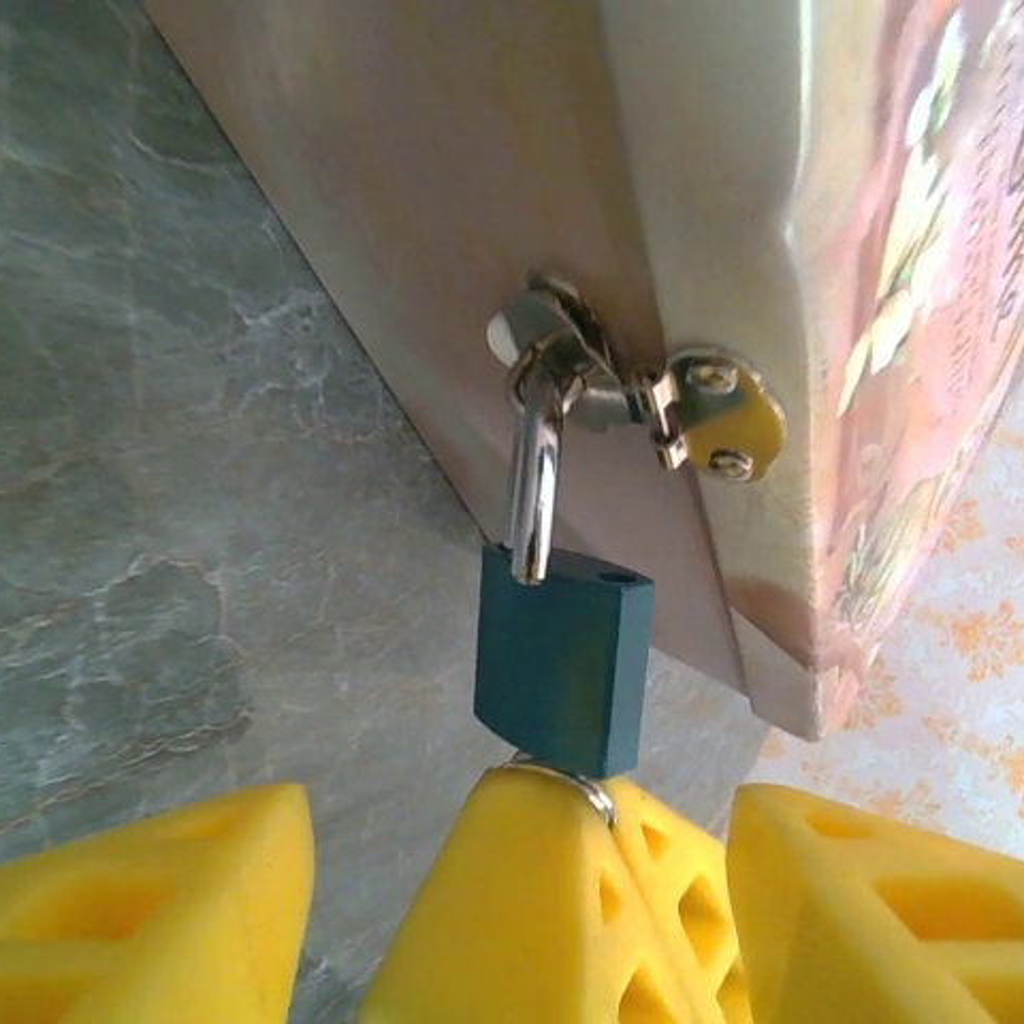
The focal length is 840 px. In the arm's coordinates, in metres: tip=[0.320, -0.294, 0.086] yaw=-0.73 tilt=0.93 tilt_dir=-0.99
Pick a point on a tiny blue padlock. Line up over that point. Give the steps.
Tiny blue padlock: pixel (564, 645)
Where the gripper would land: (146, 567)
Error right in the image ≈ 0.017 m
Error up in the image ≈ 0.010 m (measured parallel to the ground, though from here the point appears below the landing spot)
Image right, in the arm's axes = (cos(yaw), sin(yaw)) = (cos(-0.73), sin(-0.73)) = (0.745, -0.667)
Image up, in the arm's axes = (-sin(yaw), cos(yaw)) = (0.667, 0.745)
Move = error right × image right + error up × image up = 0.017 × (0.745, -0.667) + 0.010 × (0.667, 0.745) = (0.019, -0.004) m
New position = tip + move = (0.320, -0.294) + (0.019, -0.004) = (0.339, -0.298) m
Distance to move = √(0.019² + (-0.004)²) = 0.019 m
Lined up before moving (within 0.02 m)? 0.019 < 0.02, so yes
